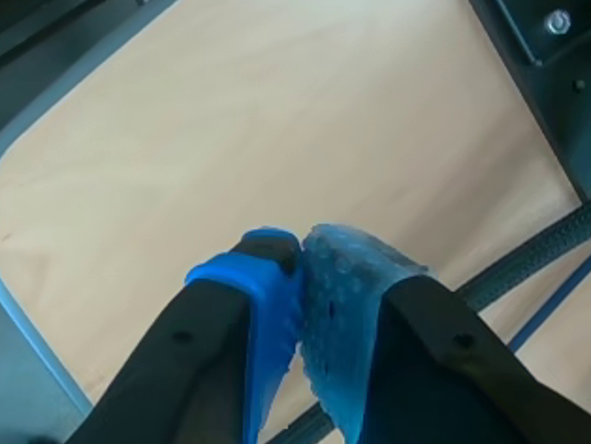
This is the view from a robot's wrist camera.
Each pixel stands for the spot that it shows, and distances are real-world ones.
<question>Say how far the point at [110, 153] is from the point at [0, 318].</question>
<answer>It comes to 82.6 centimetres.</answer>
<question>Say how far the point at [563, 384] is from the point at [113, 215].</question>
<answer>It comes to 22.2 centimetres.</answer>
<question>Say how far the point at [488, 251] is from the point at [486, 202].</question>
<answer>It comes to 2.2 centimetres.</answer>
<question>Find the distance between the point at [486, 202] and the camera.</question>
<answer>33.6 centimetres.</answer>
<question>Find the distance between the point at [488, 251] and the camera.</question>
<answer>About 33.9 centimetres.</answer>
